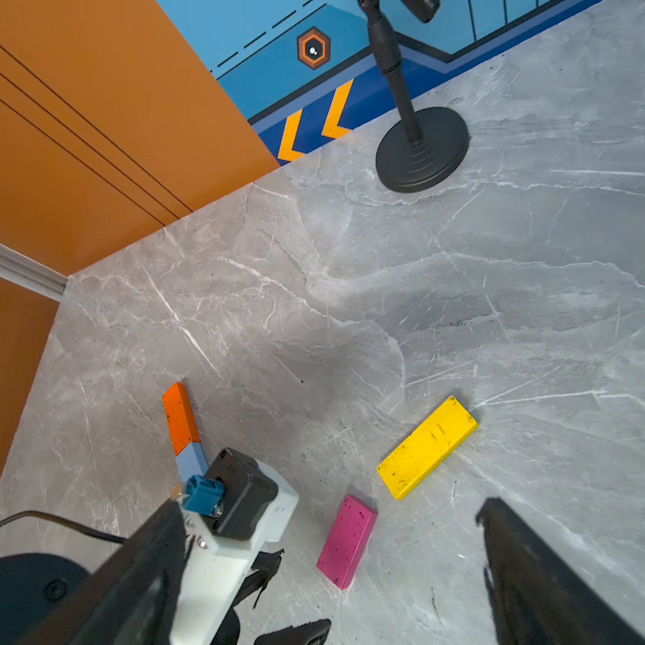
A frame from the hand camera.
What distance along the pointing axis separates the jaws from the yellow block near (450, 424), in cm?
17.0 cm.
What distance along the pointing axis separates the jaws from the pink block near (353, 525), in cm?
13.9 cm.
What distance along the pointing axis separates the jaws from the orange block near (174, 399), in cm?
31.3 cm.
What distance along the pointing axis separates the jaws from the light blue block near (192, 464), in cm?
23.7 cm.
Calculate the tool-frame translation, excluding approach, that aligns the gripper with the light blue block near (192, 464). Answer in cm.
Left 16.6 cm / down 24.2 cm.
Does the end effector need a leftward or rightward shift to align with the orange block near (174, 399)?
Left.
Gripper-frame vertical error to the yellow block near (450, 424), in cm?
Down 12.3 cm.
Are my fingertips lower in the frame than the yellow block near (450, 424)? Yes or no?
Yes.
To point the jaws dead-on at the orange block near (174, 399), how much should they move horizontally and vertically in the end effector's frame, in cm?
Left 21.1 cm / down 21.5 cm.
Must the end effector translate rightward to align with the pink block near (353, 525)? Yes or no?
Yes.
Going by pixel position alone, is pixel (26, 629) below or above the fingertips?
Below.
